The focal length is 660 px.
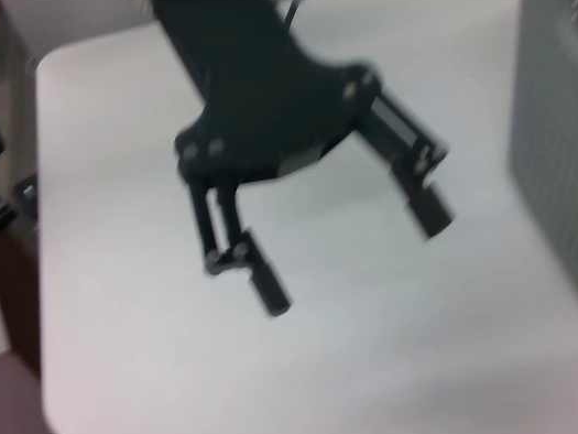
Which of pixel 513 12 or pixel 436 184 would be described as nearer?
pixel 436 184

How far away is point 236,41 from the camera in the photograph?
0.862 feet

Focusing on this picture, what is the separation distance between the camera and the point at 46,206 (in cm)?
51.1

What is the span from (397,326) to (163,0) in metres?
0.228

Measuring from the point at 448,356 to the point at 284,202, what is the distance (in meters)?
0.162

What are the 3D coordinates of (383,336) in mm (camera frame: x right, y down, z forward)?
(56, 71, 394)

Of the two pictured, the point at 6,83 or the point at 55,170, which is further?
the point at 6,83

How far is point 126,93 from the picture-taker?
587 mm

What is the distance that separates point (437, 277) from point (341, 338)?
0.238ft

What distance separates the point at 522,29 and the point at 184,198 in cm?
26.1

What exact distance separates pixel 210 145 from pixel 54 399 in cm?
23.4

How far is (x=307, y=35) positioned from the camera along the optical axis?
0.602 meters

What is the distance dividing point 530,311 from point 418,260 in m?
0.074

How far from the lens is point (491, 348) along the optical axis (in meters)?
0.378

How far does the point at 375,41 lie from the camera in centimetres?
58.2

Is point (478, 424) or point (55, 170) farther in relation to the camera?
point (55, 170)

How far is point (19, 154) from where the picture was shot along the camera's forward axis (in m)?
1.718

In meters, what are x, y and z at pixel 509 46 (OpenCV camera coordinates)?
(0.183, -0.142, 0.550)

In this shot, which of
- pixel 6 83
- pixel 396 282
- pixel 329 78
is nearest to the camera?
pixel 329 78

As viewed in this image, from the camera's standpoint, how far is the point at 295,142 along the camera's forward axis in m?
0.246

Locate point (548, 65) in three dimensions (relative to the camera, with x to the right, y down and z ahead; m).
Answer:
(0.130, -0.076, 0.330)

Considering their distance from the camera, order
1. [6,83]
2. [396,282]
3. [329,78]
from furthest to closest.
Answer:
[6,83], [396,282], [329,78]

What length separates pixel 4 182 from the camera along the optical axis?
1667 millimetres
